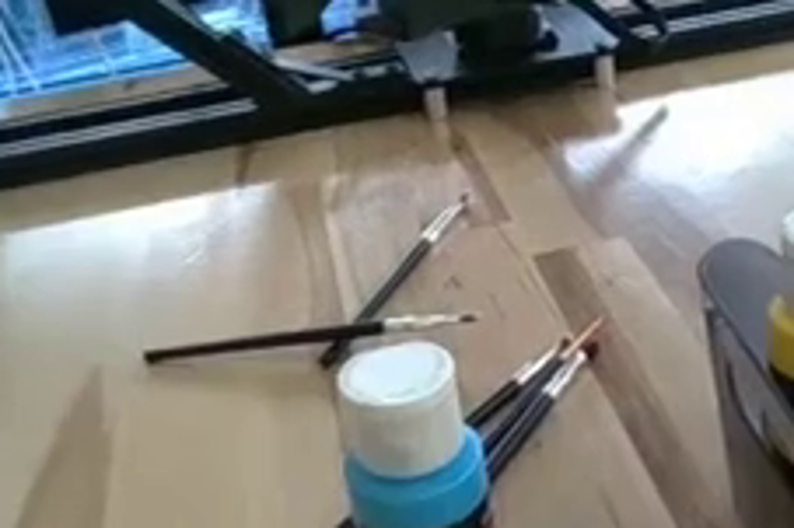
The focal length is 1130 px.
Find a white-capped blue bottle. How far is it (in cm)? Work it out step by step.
Location: (417, 477)
Edges: (351, 507), (488, 479)
Apparent size = sqrt((488 - 351)^2 + (507 - 479)^2) = 140 px
Real size ≈ 3.3 cm
Distance from the camera = focal length * real size / apparent size = 1130 * 3.3 / 140 = 26.6 cm
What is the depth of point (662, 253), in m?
0.509
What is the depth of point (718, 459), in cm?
38.2
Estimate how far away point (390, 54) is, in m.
0.724
